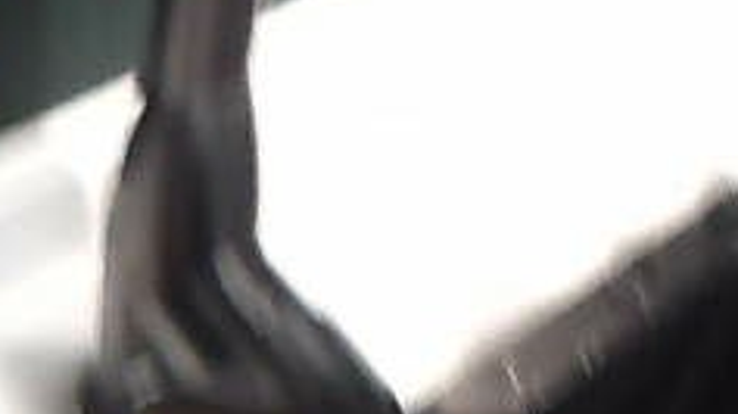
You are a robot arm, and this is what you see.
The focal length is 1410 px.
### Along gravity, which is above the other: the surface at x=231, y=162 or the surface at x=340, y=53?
The surface at x=231, y=162

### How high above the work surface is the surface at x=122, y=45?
About 7.0 centimeters

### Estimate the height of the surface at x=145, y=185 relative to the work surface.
About 11.0 centimeters

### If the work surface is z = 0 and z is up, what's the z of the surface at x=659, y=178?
About 0.0 centimeters

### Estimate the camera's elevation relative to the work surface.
About 36.6 centimeters

